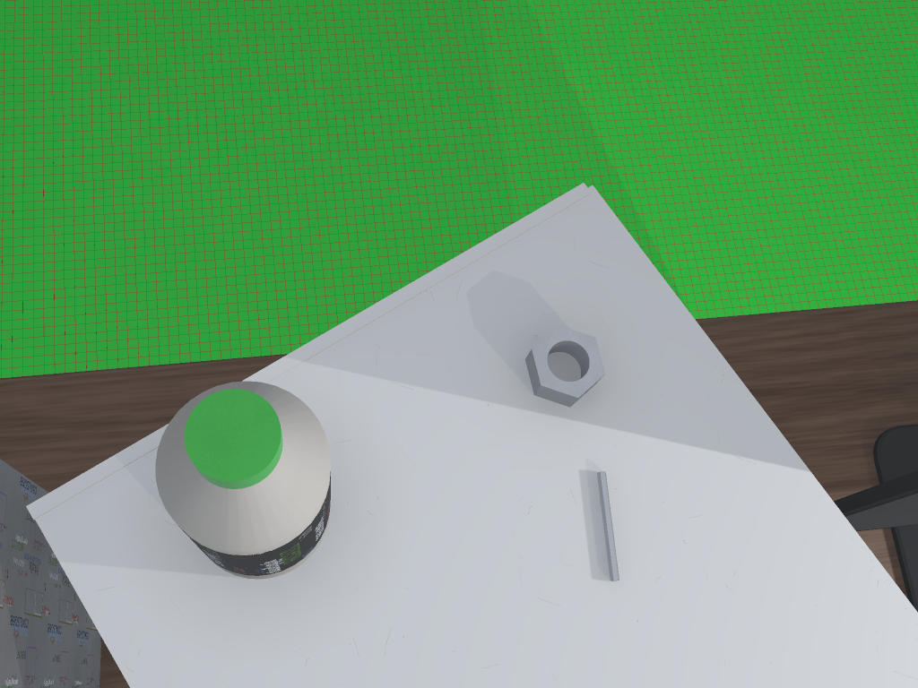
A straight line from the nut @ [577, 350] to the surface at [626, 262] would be 6 centimetres long.
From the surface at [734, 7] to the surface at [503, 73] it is 51 centimetres.
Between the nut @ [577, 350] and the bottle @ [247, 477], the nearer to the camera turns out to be the bottle.
